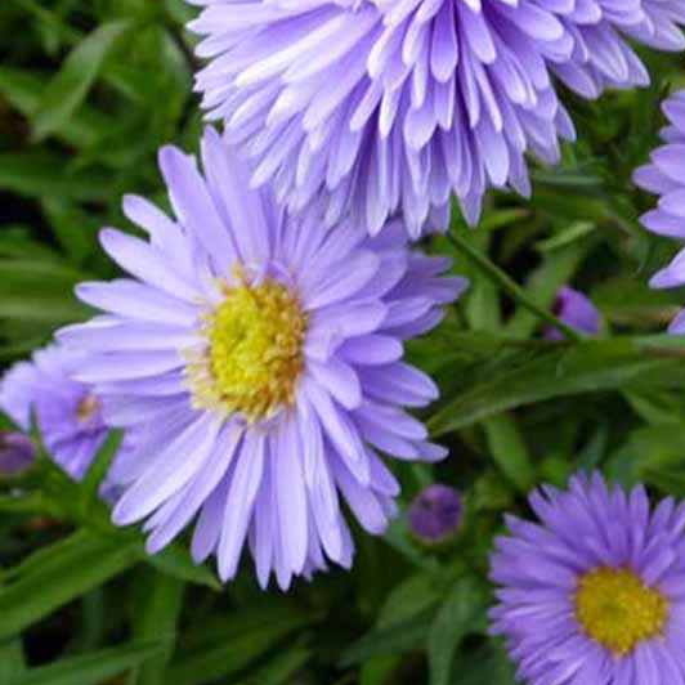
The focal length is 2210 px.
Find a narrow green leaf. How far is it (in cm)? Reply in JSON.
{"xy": [75, 79], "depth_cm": 28.3}
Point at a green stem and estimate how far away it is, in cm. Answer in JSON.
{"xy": [511, 287], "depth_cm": 21.6}
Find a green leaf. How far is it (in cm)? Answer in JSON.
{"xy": [569, 375], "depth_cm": 21.9}
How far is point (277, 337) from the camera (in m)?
0.207
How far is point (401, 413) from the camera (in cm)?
19.5
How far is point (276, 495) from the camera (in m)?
0.198
